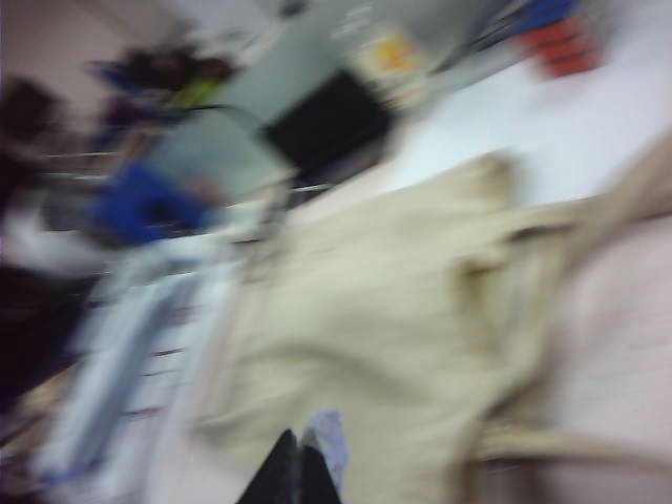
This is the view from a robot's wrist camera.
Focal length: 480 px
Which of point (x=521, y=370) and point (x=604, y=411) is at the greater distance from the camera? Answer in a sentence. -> Of point (x=521, y=370) and point (x=604, y=411), the one sitting further away is point (x=521, y=370).
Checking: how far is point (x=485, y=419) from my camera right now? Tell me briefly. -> Judging by eye, point (x=485, y=419) is 0.294 m from the camera.
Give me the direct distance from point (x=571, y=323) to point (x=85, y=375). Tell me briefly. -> The distance from point (x=571, y=323) to point (x=85, y=375) is 0.788 m.
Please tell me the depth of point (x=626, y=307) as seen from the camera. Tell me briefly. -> Point (x=626, y=307) has a depth from the camera of 0.281 m.
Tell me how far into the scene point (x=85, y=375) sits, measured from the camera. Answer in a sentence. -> In this image, the depth of point (x=85, y=375) is roughly 0.811 m.
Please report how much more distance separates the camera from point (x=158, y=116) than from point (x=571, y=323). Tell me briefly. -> The extra depth of point (x=158, y=116) over point (x=571, y=323) is 0.745 m.
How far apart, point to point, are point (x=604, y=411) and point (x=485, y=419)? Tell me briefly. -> distance from point (x=604, y=411) to point (x=485, y=419) is roughly 0.066 m
